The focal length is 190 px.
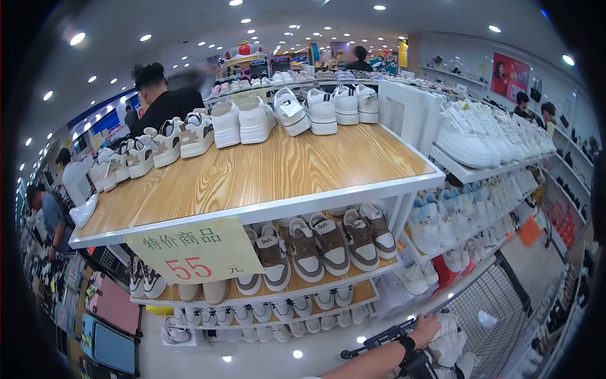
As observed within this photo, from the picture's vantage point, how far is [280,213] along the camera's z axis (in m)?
0.317

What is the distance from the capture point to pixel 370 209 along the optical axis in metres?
0.709

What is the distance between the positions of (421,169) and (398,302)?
0.787 metres

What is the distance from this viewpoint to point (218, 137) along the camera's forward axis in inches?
18.20

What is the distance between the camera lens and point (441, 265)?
919 millimetres

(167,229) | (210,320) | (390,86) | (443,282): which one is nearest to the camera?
(167,229)

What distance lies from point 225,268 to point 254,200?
0.674 ft

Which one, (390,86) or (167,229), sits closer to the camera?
(167,229)

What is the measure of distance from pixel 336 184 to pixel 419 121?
0.309 meters

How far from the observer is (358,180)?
355 millimetres

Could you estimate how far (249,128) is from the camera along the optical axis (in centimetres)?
45.9

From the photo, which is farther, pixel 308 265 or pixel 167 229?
pixel 308 265

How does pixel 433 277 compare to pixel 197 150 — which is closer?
pixel 197 150

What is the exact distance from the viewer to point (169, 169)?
43.4cm

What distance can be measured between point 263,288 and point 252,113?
0.522m

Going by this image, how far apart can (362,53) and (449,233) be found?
2375 mm

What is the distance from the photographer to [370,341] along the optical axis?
1.068 ft

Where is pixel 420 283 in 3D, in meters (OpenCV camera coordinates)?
(0.534, 0.418, 0.777)

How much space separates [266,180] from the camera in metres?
0.365

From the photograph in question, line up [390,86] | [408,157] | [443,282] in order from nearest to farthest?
[408,157] → [390,86] → [443,282]

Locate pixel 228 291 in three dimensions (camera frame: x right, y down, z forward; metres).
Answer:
(-0.287, 0.317, 0.564)

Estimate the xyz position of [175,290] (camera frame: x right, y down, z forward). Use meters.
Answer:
(-0.522, 0.352, 0.541)

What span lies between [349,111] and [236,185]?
1.319 feet
